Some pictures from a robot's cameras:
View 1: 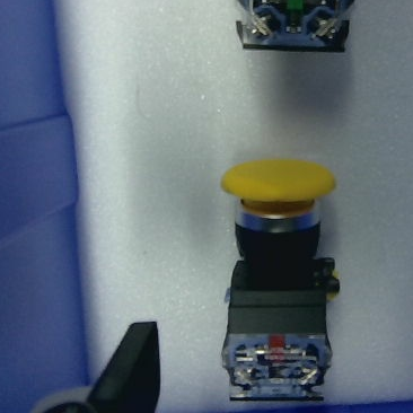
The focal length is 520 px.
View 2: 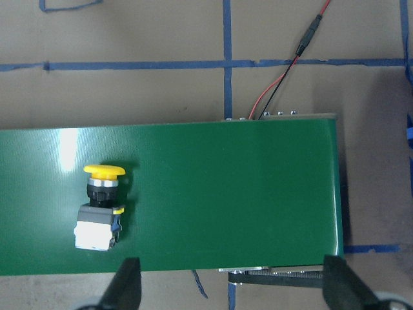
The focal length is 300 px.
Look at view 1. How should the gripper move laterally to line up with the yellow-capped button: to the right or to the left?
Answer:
left
